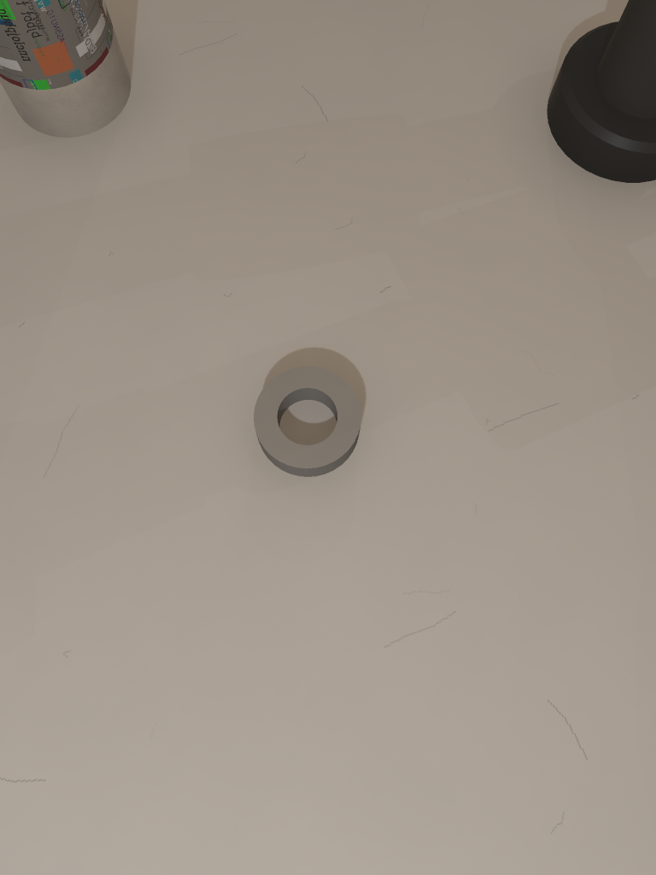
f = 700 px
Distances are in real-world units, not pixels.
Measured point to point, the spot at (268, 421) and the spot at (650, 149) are 11 inches apart.
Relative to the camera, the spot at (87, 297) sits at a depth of 16 inches.
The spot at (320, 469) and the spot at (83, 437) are 5 inches apart.
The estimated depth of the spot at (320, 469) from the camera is 15 inches.
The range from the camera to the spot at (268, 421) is 15 inches.
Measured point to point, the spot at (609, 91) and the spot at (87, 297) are 13 inches apart.
